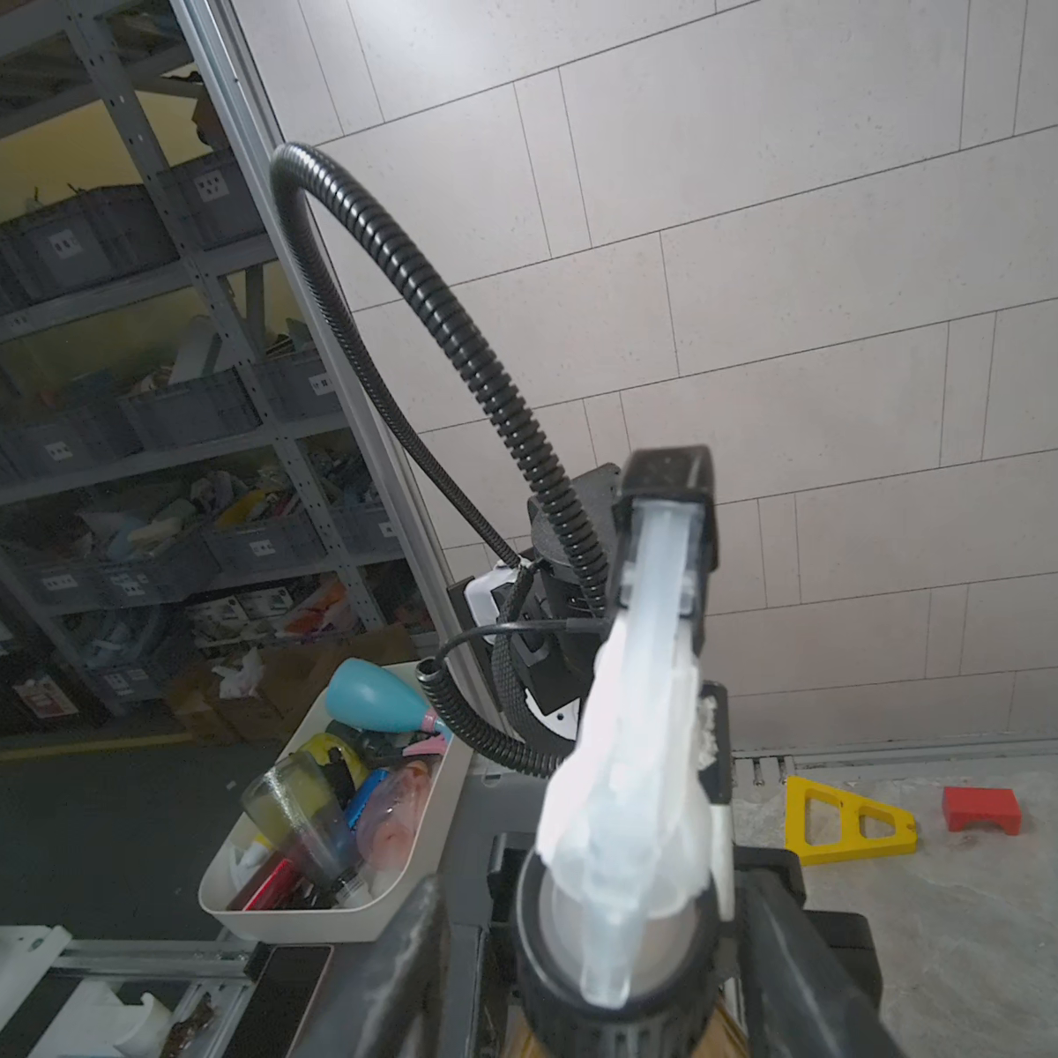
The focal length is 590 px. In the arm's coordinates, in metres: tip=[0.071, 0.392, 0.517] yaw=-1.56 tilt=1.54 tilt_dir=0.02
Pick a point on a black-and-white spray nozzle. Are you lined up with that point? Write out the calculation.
Black-and-white spray nozzle: at (634, 733)
Spot straight below the gripper: (597, 901)
Gap right in the picture ≈ 0.012 m
Gap up in the picture ≈ -0.001 m
Picture right, in the arm's axes = (cos(yaw), sin(yaw)) = (cos(-1.56), sin(-1.56)) = (0.011, -1.000)
Picture up, in the arm's axes = (-sin(yaw), cos(yaw)) = (1.000, 0.011)
Move = gap right * picture right + gap up * picture up = 0.012 * (0.011, -1.000) + (-0.001) * (1.000, 0.011) = (-0.001, -0.012) m
Target = tip + move = (0.071, 0.392) + (-0.001, -0.012) = (0.070, 0.380) m
Length of the move = sqrt((-0.001)^2 + (-0.012)^2) = 0.012 m
Lined up (within 0.02 m)? 0.012 < 0.02, so yes
